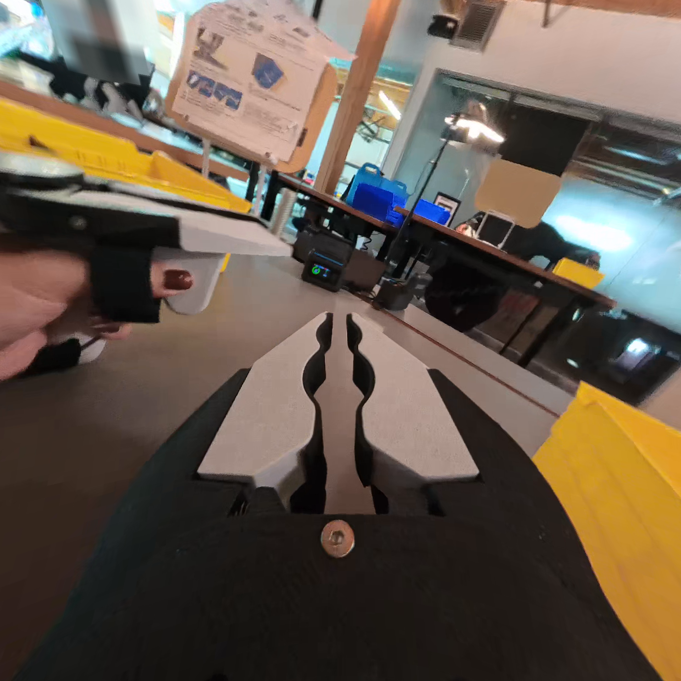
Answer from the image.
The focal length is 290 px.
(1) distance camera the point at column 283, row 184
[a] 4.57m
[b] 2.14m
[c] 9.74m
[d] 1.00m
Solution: [b]
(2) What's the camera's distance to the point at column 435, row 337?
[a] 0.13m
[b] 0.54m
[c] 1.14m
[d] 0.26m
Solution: [b]
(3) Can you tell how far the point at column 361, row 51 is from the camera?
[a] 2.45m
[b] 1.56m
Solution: [a]
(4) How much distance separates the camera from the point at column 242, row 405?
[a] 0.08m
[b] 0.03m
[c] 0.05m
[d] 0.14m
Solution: [a]
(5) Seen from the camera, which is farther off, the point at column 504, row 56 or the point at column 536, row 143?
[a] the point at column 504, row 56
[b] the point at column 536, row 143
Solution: [a]
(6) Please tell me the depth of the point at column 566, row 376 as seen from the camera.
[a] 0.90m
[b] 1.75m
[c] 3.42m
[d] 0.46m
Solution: [c]
